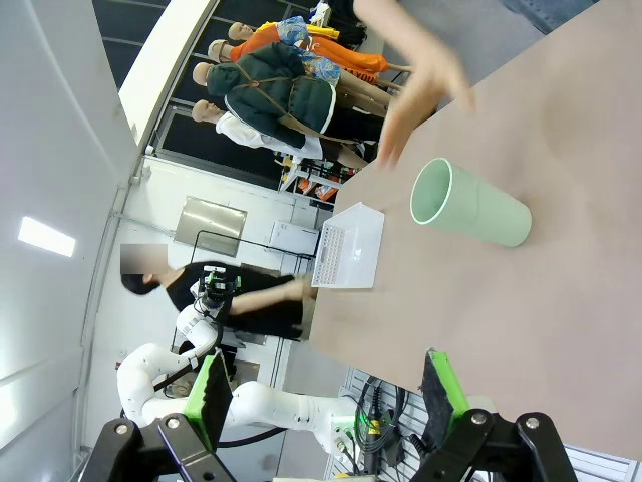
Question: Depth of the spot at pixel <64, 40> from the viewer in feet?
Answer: 4.9

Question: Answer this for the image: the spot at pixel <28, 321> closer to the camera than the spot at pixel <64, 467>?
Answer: Yep

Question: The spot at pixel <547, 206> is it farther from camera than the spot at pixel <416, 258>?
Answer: Nope

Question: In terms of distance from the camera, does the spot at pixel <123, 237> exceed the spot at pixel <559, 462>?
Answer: Yep

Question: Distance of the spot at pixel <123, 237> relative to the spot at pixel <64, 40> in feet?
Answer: 8.9

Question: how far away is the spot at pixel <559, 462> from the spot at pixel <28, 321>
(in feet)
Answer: 10.3

